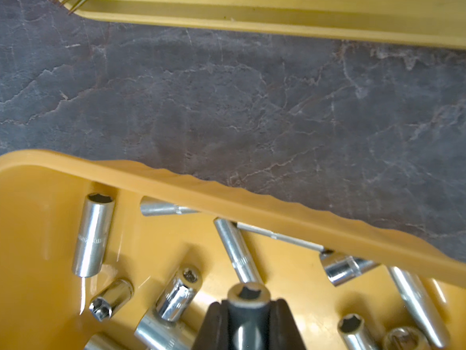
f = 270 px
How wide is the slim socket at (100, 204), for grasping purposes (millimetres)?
17 mm
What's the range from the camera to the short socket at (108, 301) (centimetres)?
15.9 cm
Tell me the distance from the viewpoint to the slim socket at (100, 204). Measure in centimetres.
15.9 cm
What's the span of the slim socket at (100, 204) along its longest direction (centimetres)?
5.0 cm
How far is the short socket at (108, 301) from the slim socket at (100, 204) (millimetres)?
54 mm
